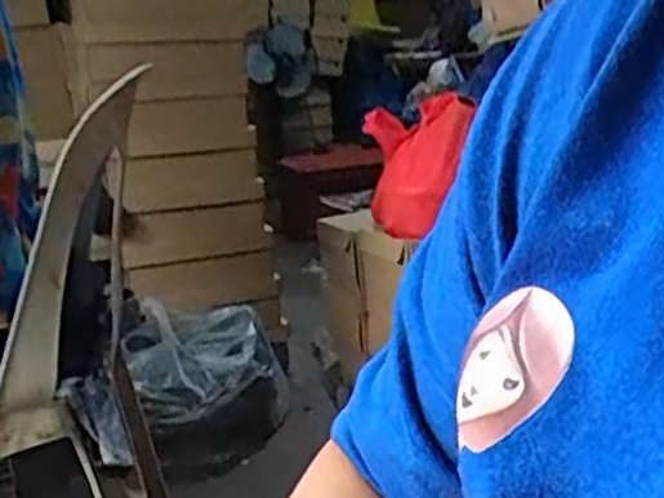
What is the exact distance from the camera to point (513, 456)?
0.19 m

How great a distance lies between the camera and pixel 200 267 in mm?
1969

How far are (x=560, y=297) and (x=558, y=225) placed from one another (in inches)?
0.73

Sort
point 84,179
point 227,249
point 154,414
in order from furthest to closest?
point 227,249 → point 154,414 → point 84,179

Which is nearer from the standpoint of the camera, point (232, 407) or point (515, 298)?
point (515, 298)

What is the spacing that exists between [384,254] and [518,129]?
1029mm

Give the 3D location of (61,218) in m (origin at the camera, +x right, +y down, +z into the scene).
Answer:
(-0.285, -0.032, 0.923)

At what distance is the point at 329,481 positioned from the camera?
346mm

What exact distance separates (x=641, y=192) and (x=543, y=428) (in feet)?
0.19

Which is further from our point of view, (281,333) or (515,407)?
(281,333)

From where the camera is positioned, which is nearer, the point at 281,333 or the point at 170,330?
the point at 170,330

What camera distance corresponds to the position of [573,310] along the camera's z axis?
0.21m

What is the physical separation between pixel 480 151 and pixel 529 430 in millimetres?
87

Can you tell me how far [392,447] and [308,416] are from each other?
5.095ft

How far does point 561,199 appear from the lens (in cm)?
21.1

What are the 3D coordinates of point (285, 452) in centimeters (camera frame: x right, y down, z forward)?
(-9.4, 41.4, 176.4)

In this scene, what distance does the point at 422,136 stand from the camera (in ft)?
3.77

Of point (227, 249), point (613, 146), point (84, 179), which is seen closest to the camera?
point (613, 146)

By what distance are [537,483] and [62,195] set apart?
0.80 metres

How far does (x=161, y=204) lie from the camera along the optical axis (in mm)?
1931

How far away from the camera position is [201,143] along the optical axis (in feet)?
6.31

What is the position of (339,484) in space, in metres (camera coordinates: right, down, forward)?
(0.003, 0.093, 0.341)

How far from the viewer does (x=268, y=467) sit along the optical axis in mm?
1718
